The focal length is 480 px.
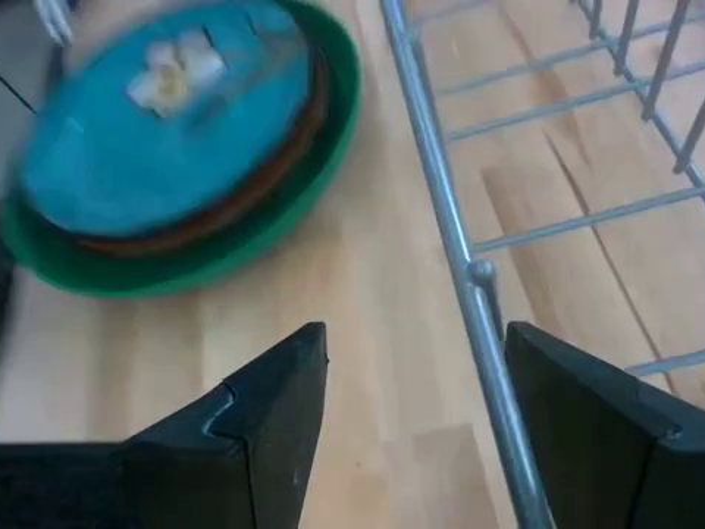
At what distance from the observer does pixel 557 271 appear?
23.3 centimetres

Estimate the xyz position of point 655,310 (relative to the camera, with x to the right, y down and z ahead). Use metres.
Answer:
(0.140, 0.021, 0.211)

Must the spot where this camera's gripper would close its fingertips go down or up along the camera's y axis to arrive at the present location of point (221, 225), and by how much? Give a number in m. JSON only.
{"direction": "up", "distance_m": 0.039}

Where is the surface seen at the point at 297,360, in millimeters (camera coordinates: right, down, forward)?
(-9, 17, 83)

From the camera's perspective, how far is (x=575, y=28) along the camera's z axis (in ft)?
0.988

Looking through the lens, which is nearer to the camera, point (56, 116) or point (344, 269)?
point (344, 269)

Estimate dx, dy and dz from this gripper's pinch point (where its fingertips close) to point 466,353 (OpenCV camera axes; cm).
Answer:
(3.7, 2.5, 12.1)

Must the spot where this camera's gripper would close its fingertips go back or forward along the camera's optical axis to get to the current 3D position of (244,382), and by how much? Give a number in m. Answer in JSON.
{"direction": "back", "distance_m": 0.032}

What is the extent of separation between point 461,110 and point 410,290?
0.125 meters

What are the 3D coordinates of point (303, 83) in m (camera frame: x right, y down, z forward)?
(-0.029, -0.110, 0.292)

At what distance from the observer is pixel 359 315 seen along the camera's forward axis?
256mm

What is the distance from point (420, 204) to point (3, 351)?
10.87 inches

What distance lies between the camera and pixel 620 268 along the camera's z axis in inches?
8.83

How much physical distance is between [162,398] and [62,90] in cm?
24.5

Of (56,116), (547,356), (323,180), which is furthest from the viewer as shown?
(56,116)

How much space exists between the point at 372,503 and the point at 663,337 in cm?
15.0

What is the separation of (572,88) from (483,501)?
236mm

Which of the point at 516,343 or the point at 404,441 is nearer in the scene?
the point at 516,343

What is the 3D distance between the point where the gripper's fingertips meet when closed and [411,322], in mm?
138

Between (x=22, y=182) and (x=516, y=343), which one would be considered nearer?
(x=516, y=343)

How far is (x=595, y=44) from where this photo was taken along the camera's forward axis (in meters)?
0.290

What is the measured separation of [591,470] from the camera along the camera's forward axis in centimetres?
7.0

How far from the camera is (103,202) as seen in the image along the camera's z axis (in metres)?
0.303

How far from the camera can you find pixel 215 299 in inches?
11.30

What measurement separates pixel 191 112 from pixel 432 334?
0.728ft

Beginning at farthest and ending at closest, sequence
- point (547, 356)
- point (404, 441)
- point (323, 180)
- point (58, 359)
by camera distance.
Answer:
point (58, 359) → point (323, 180) → point (404, 441) → point (547, 356)

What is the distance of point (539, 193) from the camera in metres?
0.256
